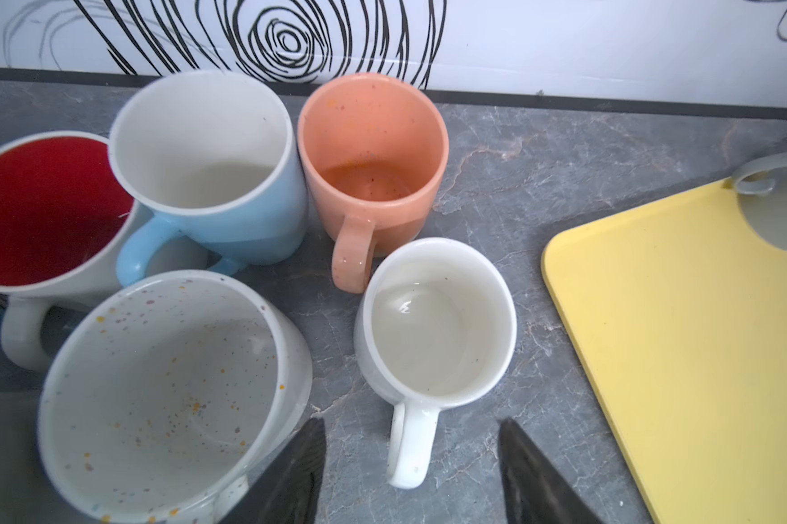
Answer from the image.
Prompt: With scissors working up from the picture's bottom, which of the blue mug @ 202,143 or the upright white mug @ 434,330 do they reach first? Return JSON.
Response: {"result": "the upright white mug"}

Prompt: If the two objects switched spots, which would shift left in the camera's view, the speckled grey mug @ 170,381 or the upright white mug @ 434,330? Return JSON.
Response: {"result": "the upright white mug"}

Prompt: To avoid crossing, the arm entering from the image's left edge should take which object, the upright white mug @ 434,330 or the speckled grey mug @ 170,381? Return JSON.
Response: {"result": "the speckled grey mug"}

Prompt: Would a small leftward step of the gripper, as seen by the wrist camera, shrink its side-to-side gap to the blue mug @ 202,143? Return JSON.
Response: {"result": "yes"}

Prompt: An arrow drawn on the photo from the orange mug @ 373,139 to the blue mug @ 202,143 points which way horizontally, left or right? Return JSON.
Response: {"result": "left"}

